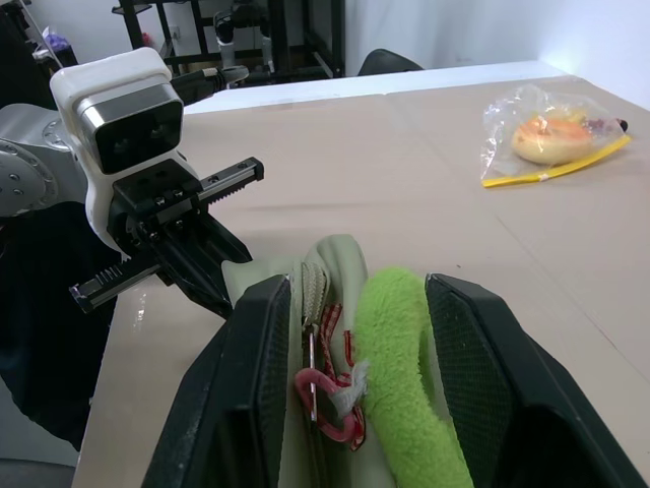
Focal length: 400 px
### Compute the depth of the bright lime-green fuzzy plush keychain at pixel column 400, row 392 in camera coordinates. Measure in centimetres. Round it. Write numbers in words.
eleven centimetres

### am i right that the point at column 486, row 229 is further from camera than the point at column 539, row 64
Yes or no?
no

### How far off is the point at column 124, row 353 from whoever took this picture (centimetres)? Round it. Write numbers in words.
thirty-one centimetres

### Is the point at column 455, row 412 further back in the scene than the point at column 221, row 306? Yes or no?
no

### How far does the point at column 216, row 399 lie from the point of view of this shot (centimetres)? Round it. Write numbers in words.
six centimetres

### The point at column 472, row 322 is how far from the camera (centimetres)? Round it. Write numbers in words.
seven centimetres

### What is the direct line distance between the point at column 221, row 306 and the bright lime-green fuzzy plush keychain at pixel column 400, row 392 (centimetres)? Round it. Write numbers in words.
nine centimetres

